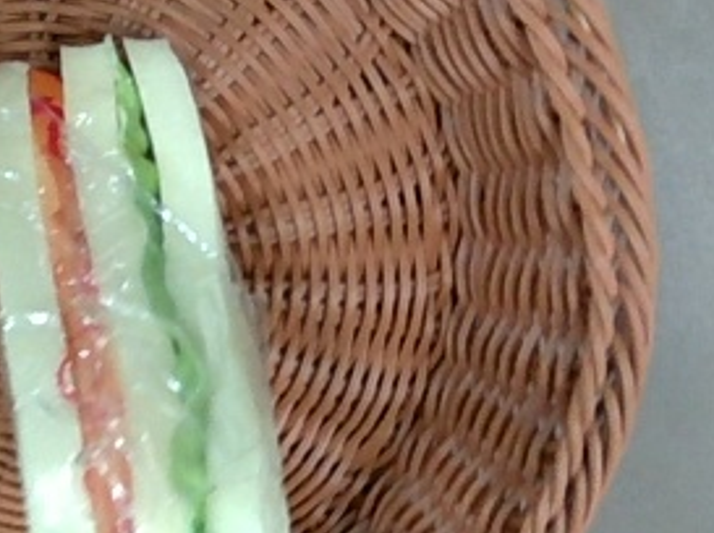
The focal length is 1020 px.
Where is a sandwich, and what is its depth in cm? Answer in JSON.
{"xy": [137, 374], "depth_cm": 19.9}
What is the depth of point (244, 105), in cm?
25.7
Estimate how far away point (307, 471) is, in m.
0.288
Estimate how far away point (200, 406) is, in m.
0.200
